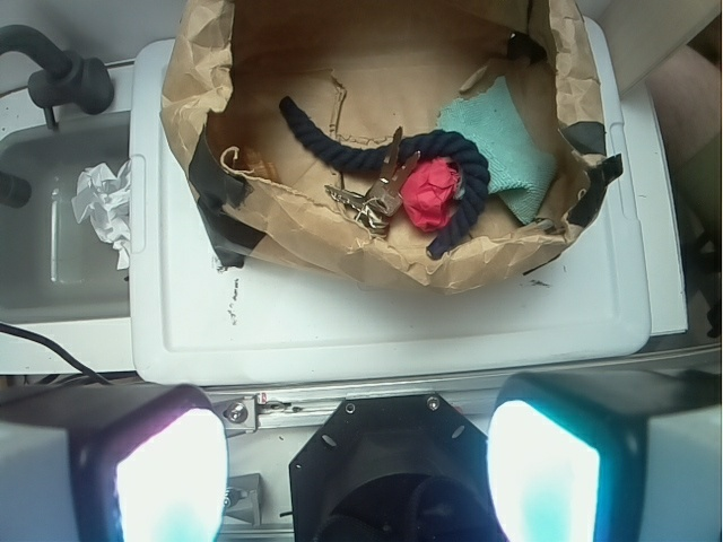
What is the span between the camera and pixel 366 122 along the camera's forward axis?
0.304 m

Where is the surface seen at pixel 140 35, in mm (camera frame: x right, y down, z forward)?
(-177, -209, 304)

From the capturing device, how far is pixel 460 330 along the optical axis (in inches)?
11.25

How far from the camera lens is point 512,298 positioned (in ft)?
0.944

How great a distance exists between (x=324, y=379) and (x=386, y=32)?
28.3 centimetres

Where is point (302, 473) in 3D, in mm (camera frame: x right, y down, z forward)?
(-30, 142, 264)

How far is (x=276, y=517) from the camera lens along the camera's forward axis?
0.280 metres

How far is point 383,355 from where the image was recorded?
285 millimetres

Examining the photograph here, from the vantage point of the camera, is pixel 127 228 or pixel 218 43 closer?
pixel 218 43

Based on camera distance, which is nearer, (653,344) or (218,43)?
(218,43)

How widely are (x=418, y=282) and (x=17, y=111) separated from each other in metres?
0.402

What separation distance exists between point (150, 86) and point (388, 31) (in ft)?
0.675

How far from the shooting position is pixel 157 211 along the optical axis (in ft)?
0.979

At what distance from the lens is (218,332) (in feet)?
0.949

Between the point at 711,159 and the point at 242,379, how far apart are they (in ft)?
1.727

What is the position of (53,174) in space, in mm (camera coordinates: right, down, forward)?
(-257, -90, 311)

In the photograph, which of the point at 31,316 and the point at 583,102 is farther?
the point at 31,316

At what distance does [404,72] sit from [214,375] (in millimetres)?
291

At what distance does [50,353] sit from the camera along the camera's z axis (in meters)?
0.294

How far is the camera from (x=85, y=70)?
0.285 meters
